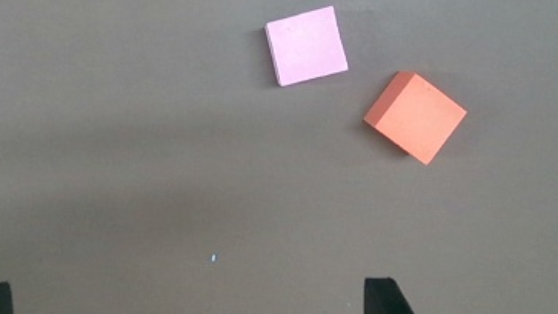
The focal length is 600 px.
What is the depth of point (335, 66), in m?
0.543
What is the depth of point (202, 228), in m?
0.612
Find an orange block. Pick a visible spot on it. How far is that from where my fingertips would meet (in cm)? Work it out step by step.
Where the fingertips would meet: at (188, 290), depth ≈ 16.4 cm
Orange block: at (414, 113), depth ≈ 54.0 cm
Forward = object depth - fingertip depth = 54.0 - 16.4 = 37.6 cm
Right of the fingertips ≈ 18.0 cm
Down from the fingertips ≈ -2.4 cm
Distance = √(forward² + right² + down²) = √(37.6² + 18.0² + (-2.4)²) = 41.8 cm
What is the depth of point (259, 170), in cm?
60.7
